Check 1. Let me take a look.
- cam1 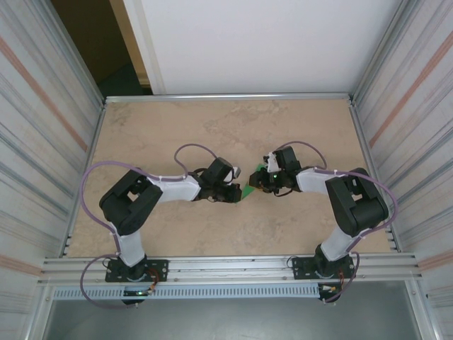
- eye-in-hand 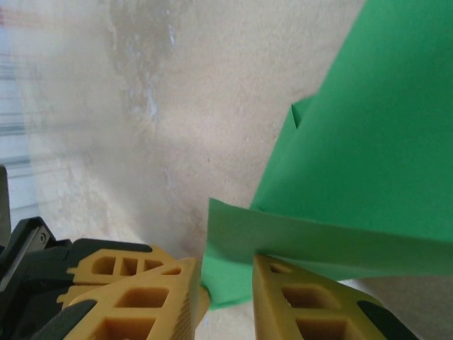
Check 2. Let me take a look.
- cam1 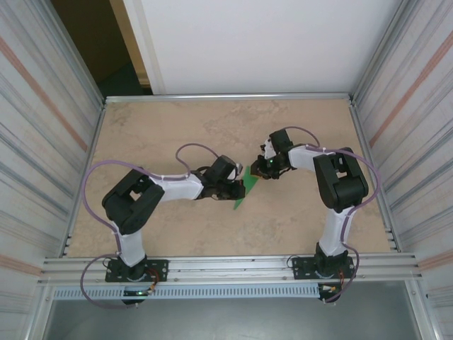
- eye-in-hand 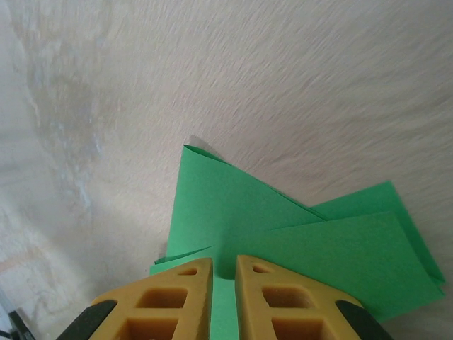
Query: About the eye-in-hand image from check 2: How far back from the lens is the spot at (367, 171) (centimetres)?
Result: In camera coordinates, the spot at (367, 171) has a depth of 6.0 centimeters.
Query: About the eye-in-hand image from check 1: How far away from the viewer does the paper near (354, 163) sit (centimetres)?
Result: The camera sees the paper near (354, 163) at a depth of 7.5 centimeters.
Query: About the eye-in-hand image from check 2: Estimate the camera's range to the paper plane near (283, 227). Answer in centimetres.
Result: Seen from the camera, the paper plane near (283, 227) lies at a depth of 7.5 centimeters.
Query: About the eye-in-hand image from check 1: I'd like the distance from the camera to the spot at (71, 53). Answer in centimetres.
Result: Seen from the camera, the spot at (71, 53) lies at a depth of 26.2 centimeters.
